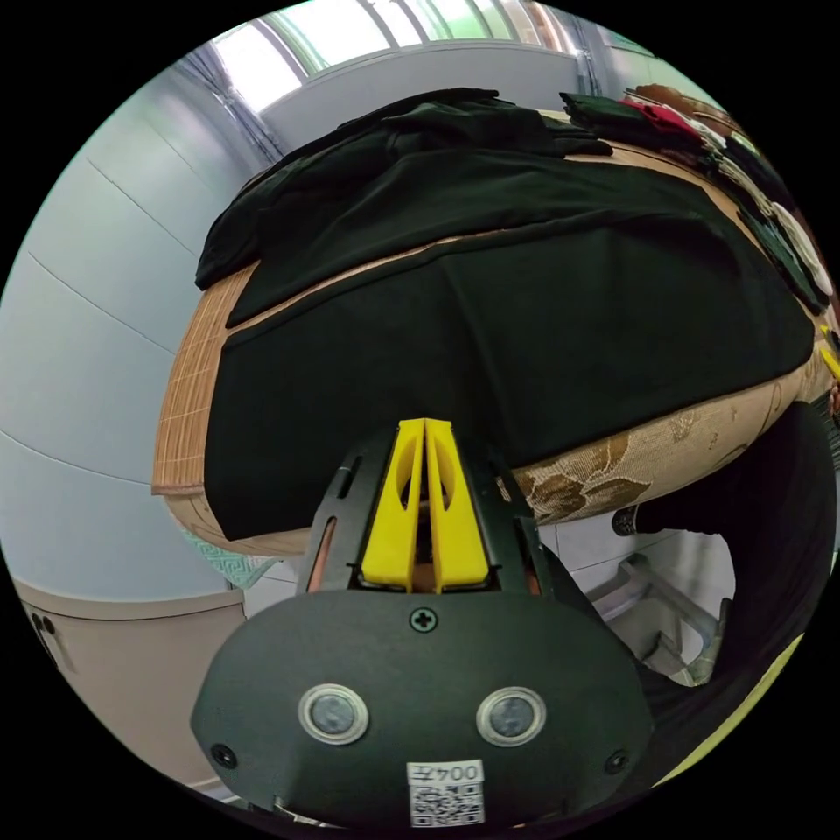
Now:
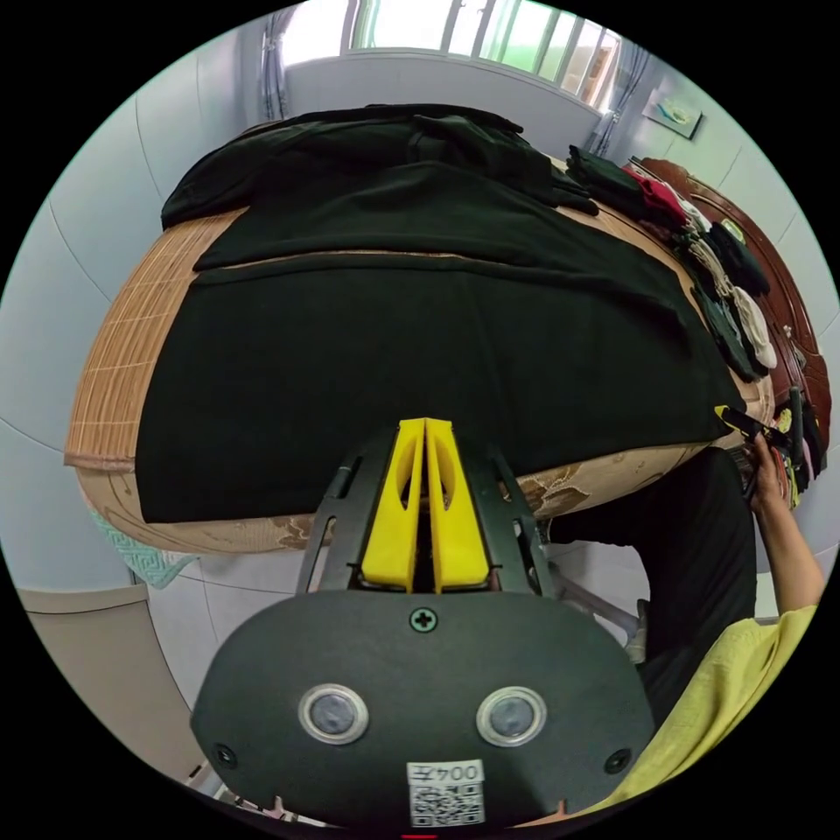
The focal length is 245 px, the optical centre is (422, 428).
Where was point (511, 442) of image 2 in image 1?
[517, 434]
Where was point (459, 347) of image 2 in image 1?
[449, 339]
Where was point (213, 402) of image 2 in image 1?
[251, 436]
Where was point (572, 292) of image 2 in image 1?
[585, 238]
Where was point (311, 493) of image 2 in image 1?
hidden
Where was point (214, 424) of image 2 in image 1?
[253, 454]
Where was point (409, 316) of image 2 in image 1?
[397, 321]
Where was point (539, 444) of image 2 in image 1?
[557, 432]
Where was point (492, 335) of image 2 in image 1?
[486, 315]
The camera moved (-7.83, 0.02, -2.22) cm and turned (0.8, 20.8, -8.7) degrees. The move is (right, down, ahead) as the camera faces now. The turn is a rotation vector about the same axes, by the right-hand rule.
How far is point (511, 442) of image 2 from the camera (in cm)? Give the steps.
Same point in image 1: (517, 434)
Lens distortion: small
With the camera's turn undone = (517, 434) rotated by (-0.8, -20.8, 8.7) degrees = (422, 444)
Shift in x = 422 - 511 = -89 px
Pixels from centre = 422 - 422 = 0 px
Depth = (focal length × move right - pixels from centre × move ahead) / shift = (245 × (-7.83) - 0 × (-2.22)) / (-89) = (-1918.35 - 0) / (-89) = -1918.35 / (-89) = 21.6 cm
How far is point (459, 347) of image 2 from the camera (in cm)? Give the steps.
Same point in image 1: (449, 339)
Lens distortion: small
With the camera's turn undone = (449, 339) rotated by (-0.8, -20.8, 8.7) degrees = (372, 340)
Shift in x = 372 - 459 = -87 px
Pixels from centre = 372 - 422 = -50 px
Depth = (focal length × move right - pixels from centre × move ahead) / shift = (245 × (-7.83) - (-50) × (-2.22)) / (-87) = (-1918.35 - 111) / (-87) = -2029.35 / (-87) = 23.3 cm
